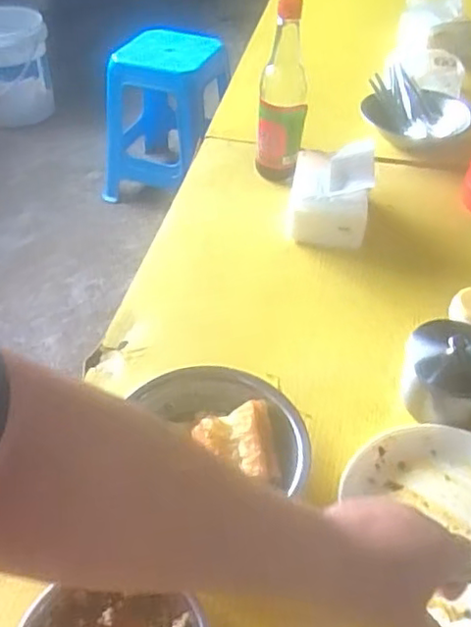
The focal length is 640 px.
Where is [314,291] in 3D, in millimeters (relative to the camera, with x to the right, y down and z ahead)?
(92, -26, 744)

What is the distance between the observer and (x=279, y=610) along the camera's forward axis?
1.602 ft

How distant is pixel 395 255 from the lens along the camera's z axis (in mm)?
779

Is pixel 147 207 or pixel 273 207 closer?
pixel 273 207

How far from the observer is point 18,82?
221.1 cm

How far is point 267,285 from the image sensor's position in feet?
2.47

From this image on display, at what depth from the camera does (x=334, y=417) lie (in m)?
0.63

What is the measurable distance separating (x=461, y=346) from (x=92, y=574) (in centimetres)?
38.9

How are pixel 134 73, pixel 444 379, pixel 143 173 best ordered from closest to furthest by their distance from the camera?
1. pixel 444 379
2. pixel 134 73
3. pixel 143 173

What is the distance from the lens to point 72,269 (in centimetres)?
187.8

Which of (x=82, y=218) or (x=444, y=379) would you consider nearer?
(x=444, y=379)

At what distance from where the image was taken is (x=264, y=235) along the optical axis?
2.619 ft

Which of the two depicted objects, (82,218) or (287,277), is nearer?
(287,277)

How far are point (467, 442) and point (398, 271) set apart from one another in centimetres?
25.4

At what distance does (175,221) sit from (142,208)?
4.049ft

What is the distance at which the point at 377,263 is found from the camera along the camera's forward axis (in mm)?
769

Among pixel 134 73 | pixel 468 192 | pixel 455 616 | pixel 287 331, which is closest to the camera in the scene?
pixel 455 616

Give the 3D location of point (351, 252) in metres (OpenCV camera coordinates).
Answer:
(0.142, -0.076, 0.779)

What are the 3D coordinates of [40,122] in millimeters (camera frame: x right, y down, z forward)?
(-742, -732, 2410)

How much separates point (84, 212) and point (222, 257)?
1.37 metres

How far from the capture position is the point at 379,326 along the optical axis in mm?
704

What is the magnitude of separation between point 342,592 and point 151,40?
6.024 ft

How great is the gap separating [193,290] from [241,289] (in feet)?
0.18
